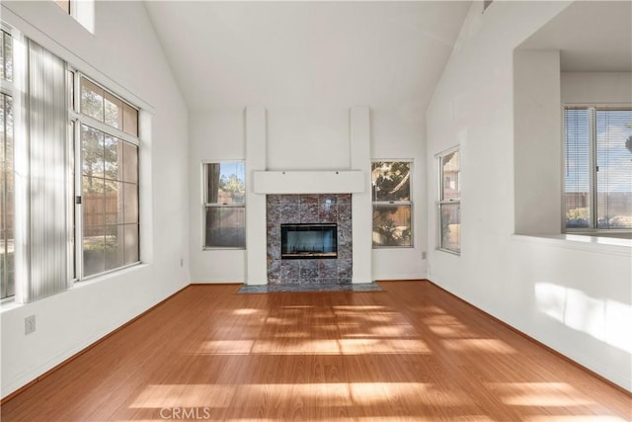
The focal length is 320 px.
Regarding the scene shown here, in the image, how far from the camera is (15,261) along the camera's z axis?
7.55ft

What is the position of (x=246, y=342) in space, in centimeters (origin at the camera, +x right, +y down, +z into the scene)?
(-65, 123, 297)

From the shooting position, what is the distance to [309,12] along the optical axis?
4.13 m

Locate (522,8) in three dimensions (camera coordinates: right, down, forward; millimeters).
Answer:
(1985, -1942, 3053)

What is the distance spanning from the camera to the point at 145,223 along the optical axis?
4086mm

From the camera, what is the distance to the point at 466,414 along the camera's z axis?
1879 mm

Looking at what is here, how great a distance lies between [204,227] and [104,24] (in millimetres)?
3242

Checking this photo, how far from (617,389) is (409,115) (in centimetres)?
448

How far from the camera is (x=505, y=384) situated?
2.20m

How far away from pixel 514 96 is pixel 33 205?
4341 millimetres

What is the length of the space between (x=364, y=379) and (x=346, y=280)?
10.6ft

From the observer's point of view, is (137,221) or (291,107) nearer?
(137,221)

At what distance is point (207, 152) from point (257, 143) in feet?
2.94

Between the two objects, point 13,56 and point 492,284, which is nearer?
point 13,56

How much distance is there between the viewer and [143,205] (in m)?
4.09

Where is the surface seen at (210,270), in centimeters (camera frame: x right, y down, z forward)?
(-181, 102, 548)

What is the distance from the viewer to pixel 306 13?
4145mm

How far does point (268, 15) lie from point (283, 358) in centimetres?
408

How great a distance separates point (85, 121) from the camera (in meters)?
3.08

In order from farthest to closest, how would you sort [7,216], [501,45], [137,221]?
[137,221]
[501,45]
[7,216]

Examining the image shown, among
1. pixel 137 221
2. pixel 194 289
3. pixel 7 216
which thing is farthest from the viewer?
pixel 194 289

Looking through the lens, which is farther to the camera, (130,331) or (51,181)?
(130,331)

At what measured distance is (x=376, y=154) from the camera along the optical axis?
556 centimetres
